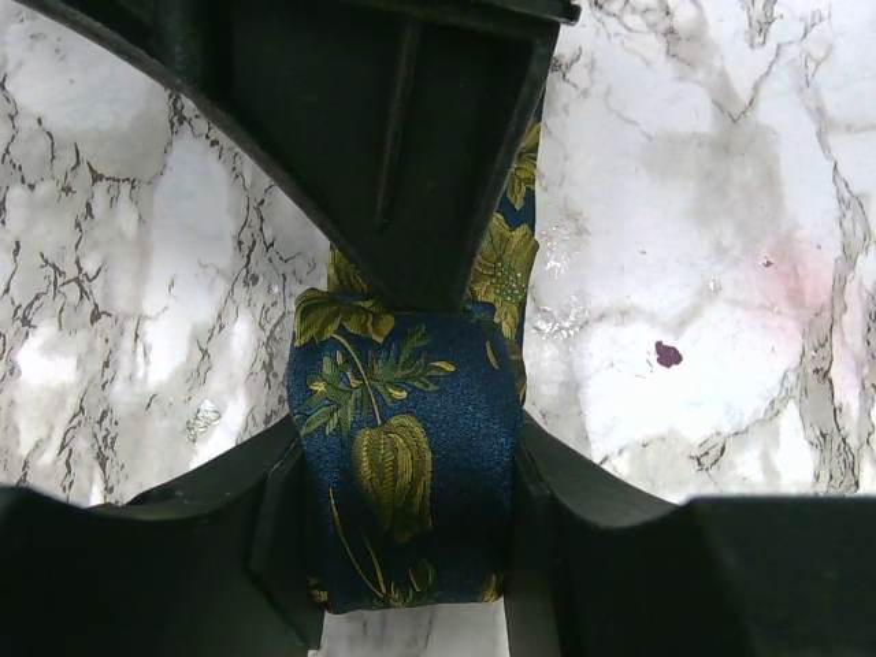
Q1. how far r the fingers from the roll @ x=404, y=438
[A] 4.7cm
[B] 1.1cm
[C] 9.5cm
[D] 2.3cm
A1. A

